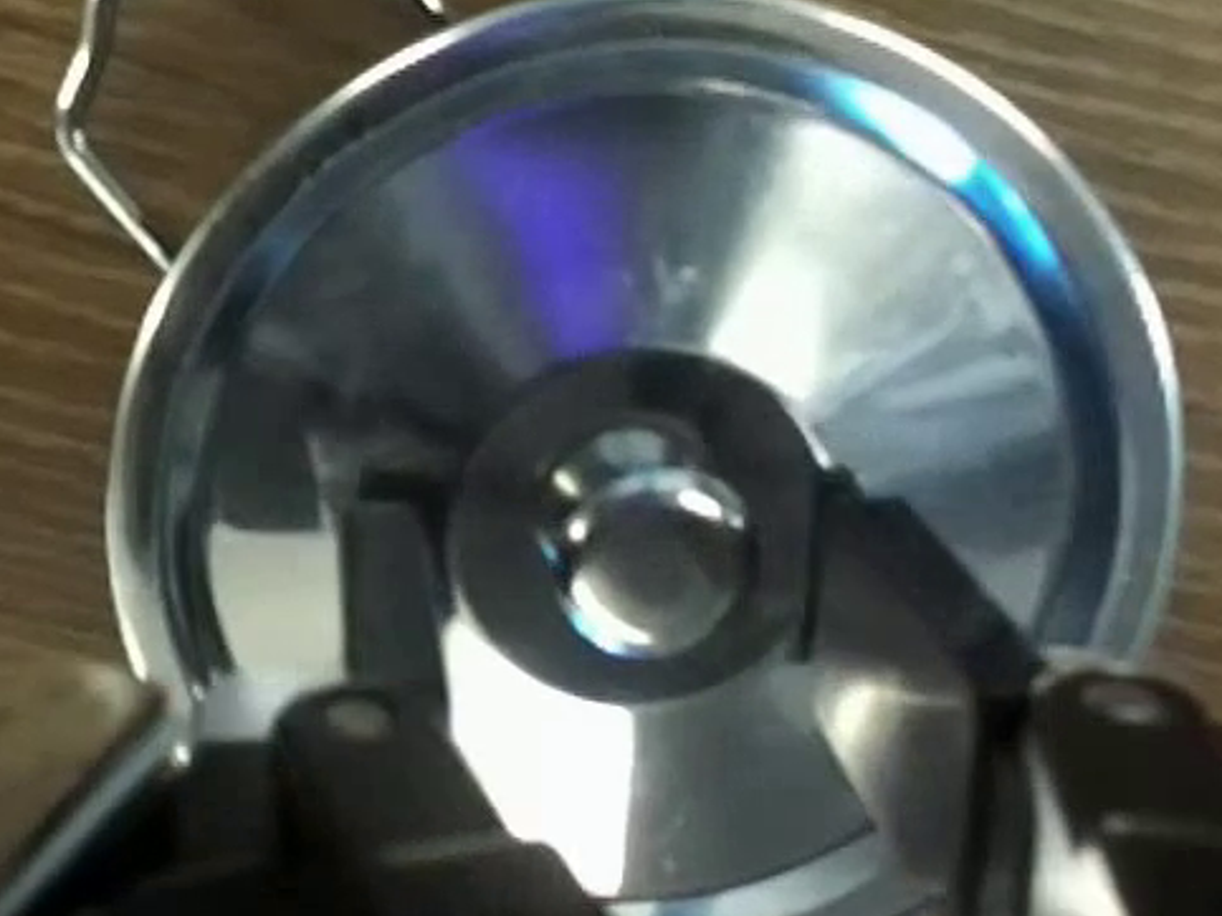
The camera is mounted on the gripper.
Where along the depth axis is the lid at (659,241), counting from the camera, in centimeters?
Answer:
18 centimeters.
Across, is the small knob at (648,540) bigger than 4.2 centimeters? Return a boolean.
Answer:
False
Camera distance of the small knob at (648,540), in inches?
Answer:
That's 7 inches.
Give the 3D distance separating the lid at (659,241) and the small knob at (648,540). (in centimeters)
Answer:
Straight line: 3 centimeters.
